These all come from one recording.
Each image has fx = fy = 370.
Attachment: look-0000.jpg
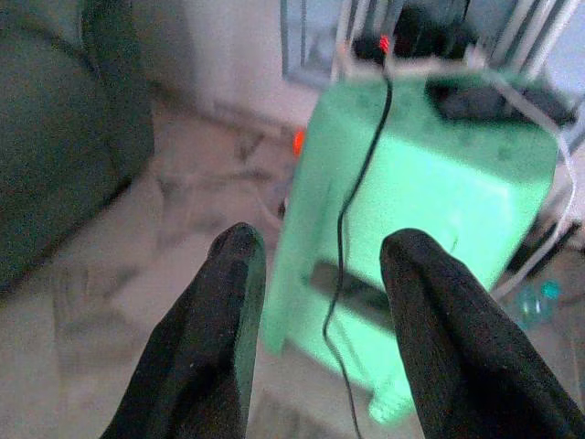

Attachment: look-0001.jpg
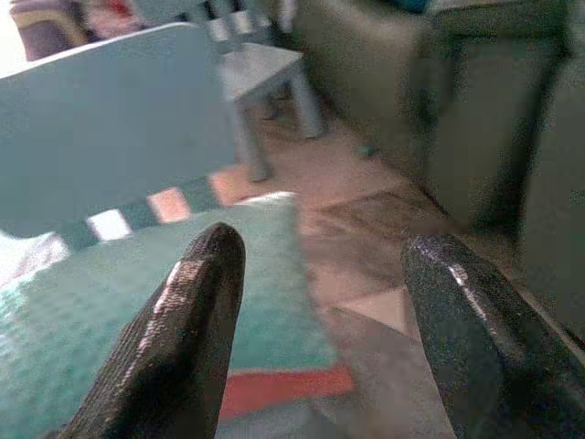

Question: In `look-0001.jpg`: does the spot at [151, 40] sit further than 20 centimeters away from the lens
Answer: Yes

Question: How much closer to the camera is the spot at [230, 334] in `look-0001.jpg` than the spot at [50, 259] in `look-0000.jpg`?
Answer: 89.4 centimeters

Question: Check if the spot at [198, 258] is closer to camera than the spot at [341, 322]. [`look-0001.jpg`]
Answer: Yes

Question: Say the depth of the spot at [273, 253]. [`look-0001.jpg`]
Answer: 41.7 centimeters

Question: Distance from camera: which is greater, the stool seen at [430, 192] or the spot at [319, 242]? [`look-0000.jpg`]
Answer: The spot at [319, 242]

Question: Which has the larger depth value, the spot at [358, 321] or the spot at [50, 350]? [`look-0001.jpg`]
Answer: The spot at [358, 321]

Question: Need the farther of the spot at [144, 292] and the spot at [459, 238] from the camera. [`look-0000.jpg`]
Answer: The spot at [144, 292]

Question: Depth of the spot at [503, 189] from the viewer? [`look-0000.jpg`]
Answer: 34.9 centimeters

